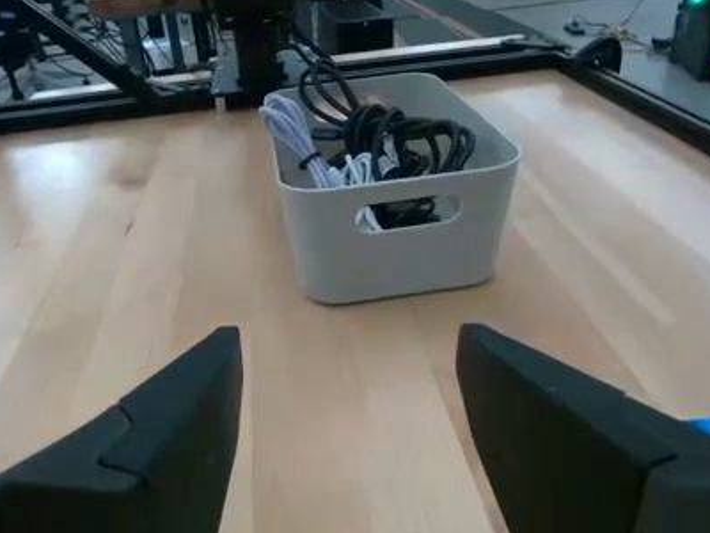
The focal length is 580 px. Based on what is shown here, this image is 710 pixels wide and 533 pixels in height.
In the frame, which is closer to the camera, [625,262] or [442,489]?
[442,489]

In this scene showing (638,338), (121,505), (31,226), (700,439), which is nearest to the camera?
(121,505)

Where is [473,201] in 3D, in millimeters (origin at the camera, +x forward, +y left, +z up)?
(335, -66, 37)

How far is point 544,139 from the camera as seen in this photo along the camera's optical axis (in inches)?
21.64

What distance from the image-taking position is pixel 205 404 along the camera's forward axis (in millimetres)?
75

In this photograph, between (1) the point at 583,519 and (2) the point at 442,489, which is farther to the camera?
(2) the point at 442,489

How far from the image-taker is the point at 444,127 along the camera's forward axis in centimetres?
39.9

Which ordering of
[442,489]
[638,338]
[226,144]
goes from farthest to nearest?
[226,144] > [638,338] > [442,489]

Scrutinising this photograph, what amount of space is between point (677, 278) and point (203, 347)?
34.8 centimetres

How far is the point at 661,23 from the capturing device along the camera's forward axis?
3.563 metres

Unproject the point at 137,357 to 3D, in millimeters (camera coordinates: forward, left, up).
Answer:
(324, 125, -52)

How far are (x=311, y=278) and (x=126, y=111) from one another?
45.6 centimetres

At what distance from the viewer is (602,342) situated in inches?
12.67

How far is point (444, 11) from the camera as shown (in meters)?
3.624

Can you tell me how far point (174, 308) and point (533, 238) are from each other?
0.806ft

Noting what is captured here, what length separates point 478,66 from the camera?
733 millimetres

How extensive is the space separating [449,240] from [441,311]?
0.042 meters

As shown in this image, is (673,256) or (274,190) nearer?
(673,256)

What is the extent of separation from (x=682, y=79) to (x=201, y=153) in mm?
3207

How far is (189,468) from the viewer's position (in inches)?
2.70

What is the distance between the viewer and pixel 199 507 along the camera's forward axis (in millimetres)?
74

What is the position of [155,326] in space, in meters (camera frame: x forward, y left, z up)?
(0.348, 0.123, -0.037)

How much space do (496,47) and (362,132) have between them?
17.06 inches
